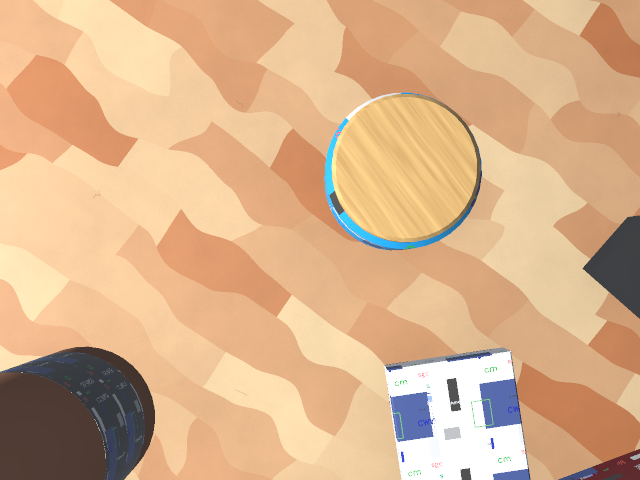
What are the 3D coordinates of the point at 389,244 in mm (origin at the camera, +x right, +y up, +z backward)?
(37, -2, -589)

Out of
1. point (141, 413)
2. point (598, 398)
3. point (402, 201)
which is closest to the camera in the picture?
point (402, 201)

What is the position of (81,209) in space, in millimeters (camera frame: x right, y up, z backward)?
(-148, 19, -680)

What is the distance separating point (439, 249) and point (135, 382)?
0.20m

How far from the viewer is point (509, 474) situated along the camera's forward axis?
2.121 feet

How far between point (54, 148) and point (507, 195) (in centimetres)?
28.3

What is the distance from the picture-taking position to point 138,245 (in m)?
0.68

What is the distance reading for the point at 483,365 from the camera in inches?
25.50

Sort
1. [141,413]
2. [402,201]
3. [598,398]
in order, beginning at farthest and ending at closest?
[598,398] → [141,413] → [402,201]

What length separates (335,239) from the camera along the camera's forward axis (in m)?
0.68

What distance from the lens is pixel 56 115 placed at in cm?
68.1

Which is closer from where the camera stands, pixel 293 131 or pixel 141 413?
pixel 141 413

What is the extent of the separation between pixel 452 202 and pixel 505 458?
17.2 centimetres

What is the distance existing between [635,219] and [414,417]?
177 mm

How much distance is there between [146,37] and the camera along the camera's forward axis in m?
0.68

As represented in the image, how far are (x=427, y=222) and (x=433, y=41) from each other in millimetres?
160

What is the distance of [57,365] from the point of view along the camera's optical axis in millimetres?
567

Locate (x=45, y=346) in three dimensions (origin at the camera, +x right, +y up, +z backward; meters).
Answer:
(-0.170, -0.066, -0.678)

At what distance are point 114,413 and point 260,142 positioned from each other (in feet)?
0.66

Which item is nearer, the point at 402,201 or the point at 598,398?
the point at 402,201

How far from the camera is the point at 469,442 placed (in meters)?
0.65

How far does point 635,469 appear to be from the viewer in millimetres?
637
